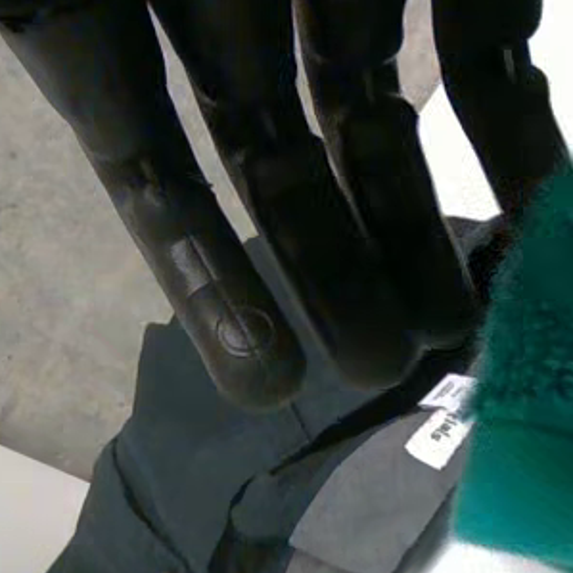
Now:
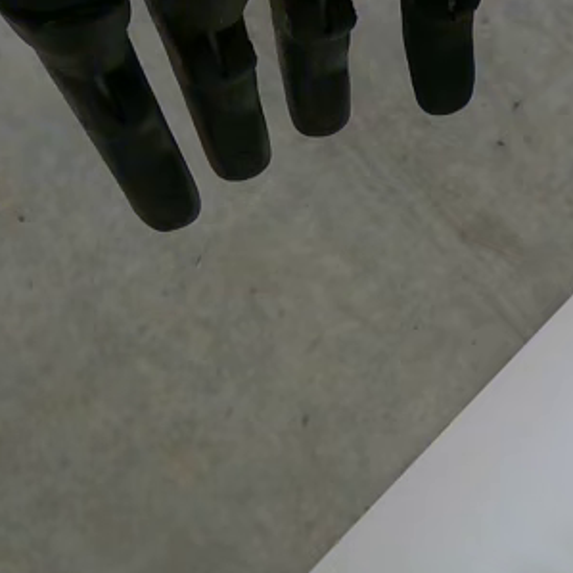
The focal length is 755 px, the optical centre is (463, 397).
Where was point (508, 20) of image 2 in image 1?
out of view
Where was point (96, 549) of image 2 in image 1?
[79, 253]
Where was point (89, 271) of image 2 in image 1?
out of view
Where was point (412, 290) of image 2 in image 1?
out of view
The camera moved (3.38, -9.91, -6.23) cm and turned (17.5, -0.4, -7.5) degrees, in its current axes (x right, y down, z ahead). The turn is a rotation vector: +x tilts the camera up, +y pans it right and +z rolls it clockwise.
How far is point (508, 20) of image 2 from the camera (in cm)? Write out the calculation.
Same point in image 1: out of view, so can't triangulate
Depth by eye ≈ 68.9 cm
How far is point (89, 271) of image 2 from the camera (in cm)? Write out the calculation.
Same point in image 1: out of view, so can't triangulate
Depth by eye ≈ 60.7 cm
